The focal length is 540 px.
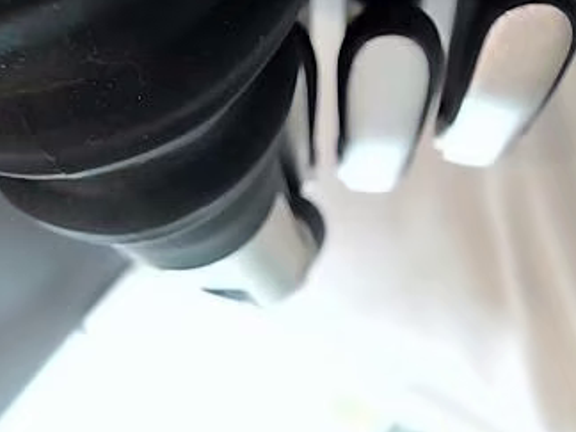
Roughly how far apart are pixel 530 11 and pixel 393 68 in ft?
0.073

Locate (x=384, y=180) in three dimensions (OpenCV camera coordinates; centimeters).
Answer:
(2.1, -0.8, 11.2)

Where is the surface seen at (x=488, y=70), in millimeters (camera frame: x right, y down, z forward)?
(34, -24, 87)

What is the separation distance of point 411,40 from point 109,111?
0.162 ft

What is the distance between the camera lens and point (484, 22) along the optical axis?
81 millimetres

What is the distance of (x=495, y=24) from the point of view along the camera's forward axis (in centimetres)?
8.0

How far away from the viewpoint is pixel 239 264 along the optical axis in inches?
3.81

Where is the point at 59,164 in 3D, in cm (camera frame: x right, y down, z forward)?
(-2.5, -0.6, 5.9)

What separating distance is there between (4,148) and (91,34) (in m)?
0.018

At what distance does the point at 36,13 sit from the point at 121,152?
16mm

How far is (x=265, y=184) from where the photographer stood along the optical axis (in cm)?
8.1

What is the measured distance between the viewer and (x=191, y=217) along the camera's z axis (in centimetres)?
7.1

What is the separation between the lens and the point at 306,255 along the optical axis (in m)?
0.113

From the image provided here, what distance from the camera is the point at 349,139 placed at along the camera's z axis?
10.1 centimetres

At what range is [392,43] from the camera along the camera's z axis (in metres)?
0.082

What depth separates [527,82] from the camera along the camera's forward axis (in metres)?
0.088
